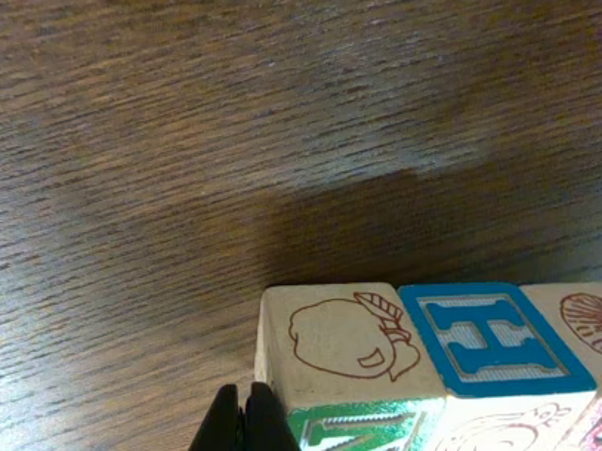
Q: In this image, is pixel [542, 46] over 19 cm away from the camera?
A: no
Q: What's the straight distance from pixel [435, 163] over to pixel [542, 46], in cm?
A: 2.7 cm
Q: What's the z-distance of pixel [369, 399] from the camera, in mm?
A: Roughly 85 mm.
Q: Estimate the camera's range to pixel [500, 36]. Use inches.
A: Somewhere near 3.4 in.
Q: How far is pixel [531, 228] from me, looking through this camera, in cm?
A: 12.0 cm or so.
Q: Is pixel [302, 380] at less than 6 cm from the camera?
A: no
